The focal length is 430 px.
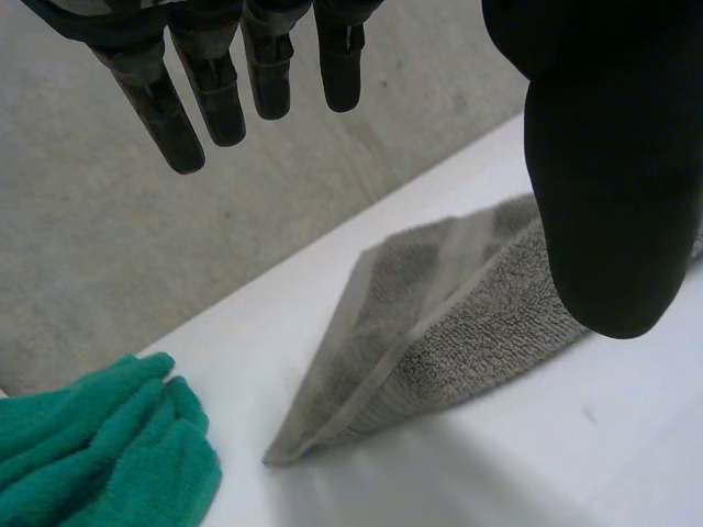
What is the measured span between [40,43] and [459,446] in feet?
2.044

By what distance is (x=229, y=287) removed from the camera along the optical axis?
24.90 inches

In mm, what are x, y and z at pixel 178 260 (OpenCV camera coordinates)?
(-243, -9, 602)

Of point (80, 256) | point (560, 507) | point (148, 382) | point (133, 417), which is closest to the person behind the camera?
point (560, 507)

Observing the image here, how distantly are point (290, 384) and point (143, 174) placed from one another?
403mm

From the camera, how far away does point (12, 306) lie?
541 millimetres

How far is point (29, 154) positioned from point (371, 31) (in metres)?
0.489

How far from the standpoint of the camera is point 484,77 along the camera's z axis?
2.368ft

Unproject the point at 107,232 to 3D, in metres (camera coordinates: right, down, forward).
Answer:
(-0.323, -0.046, 0.564)

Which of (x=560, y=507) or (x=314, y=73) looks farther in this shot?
(x=314, y=73)

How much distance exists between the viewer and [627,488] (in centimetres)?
14.6

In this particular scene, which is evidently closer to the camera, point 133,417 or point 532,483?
point 532,483

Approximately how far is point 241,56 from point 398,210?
298 mm

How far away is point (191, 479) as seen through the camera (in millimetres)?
244

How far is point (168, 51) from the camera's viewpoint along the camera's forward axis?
55.0cm

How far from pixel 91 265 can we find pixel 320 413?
1.488 feet

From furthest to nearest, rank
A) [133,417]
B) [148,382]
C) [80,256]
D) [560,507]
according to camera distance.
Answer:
[80,256]
[148,382]
[133,417]
[560,507]

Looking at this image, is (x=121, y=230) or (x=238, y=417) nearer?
(x=238, y=417)

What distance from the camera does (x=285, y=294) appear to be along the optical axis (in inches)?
19.74

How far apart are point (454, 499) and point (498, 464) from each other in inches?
0.90

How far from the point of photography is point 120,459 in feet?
0.797

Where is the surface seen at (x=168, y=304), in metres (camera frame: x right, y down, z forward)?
(-0.260, 0.053, 0.608)

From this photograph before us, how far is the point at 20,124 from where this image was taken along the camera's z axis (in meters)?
0.511
